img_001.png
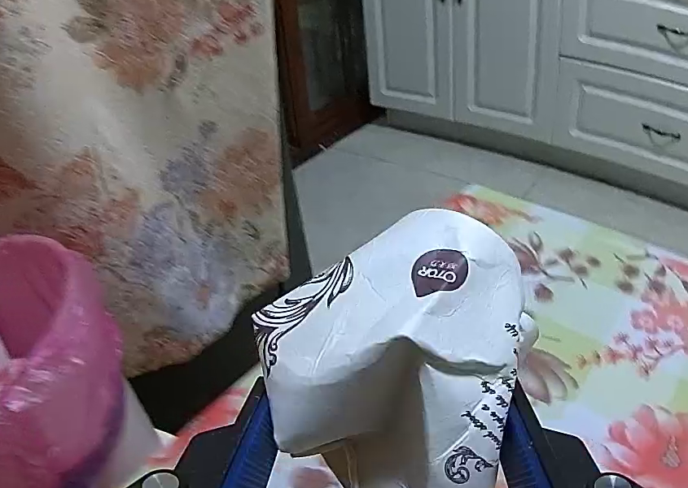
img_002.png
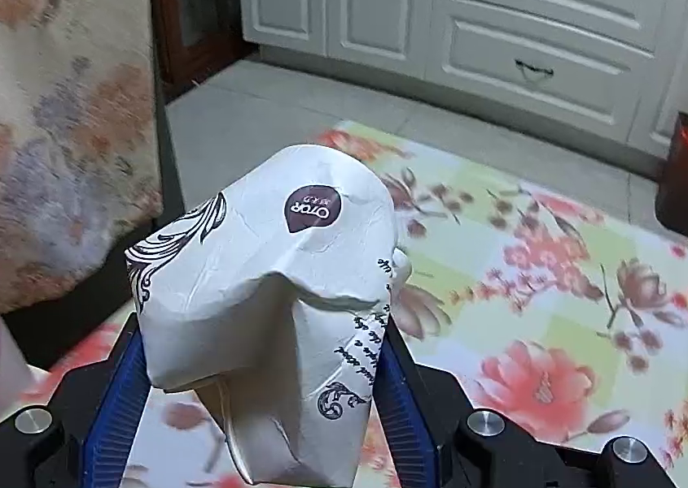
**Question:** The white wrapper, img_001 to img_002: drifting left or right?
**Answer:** Left.

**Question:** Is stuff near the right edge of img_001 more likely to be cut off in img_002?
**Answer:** No.

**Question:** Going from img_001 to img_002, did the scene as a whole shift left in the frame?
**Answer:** Yes.

